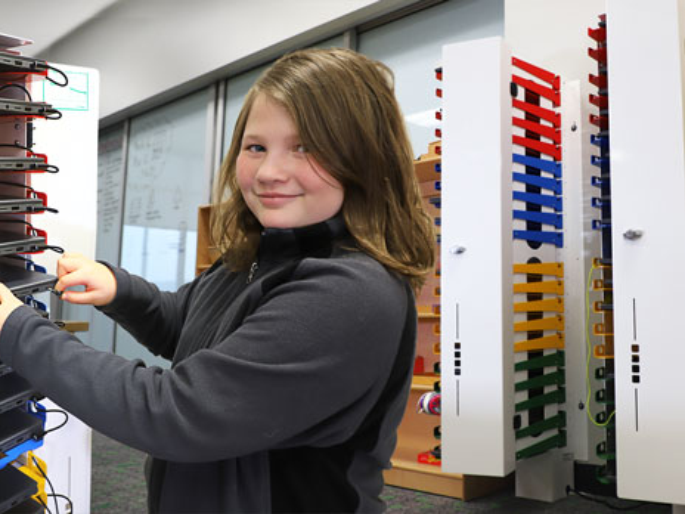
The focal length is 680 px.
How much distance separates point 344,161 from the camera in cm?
86

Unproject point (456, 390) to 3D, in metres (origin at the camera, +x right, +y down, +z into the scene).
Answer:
(0.38, 0.45, 2.28)

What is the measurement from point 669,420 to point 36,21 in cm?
576

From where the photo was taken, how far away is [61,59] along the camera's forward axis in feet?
21.4

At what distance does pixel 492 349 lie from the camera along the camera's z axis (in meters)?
2.23

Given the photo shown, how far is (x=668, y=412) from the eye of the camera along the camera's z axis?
73.0 inches

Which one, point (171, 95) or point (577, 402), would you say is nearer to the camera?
point (577, 402)

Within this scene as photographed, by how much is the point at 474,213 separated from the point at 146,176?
4193 mm

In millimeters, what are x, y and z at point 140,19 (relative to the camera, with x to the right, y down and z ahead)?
(-1683, -1978, 5687)

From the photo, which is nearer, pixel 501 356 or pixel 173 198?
pixel 501 356

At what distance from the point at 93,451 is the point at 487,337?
234 cm

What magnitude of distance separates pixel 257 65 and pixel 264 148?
13.1 feet

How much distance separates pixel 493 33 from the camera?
3.28 meters

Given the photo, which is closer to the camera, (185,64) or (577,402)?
(577,402)

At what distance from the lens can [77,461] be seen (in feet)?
6.98

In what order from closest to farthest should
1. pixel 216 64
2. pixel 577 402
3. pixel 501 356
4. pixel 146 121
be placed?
1. pixel 501 356
2. pixel 577 402
3. pixel 216 64
4. pixel 146 121

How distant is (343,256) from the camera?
834mm

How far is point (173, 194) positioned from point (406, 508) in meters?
3.62

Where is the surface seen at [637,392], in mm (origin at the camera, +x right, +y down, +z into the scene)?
(816, 374, 1901)

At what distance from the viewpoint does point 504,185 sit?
7.37 feet

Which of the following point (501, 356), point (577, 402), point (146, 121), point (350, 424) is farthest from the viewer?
point (146, 121)

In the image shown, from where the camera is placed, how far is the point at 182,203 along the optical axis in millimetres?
5289

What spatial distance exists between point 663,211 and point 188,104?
13.9 feet
